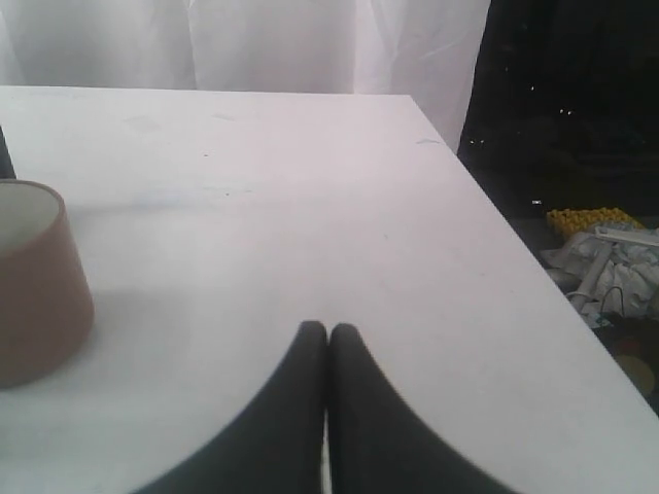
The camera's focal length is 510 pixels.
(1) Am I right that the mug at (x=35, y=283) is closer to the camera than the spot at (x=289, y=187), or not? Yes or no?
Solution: Yes
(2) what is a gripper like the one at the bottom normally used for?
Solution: it's used for grabbing and holding things so they can be moved.
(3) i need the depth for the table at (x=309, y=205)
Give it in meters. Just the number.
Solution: 0.477
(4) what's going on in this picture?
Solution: a dark gripper points out over a mostly empty white table, with a brownish-pink cup-like container at the left edge, a white sheet behind, and some clutter in the dark area to the right.
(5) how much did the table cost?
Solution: can't tell from the photo
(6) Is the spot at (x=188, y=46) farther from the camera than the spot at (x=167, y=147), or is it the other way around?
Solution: spot at (x=188, y=46)
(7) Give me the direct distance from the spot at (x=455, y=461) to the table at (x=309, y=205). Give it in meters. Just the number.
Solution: 0.418
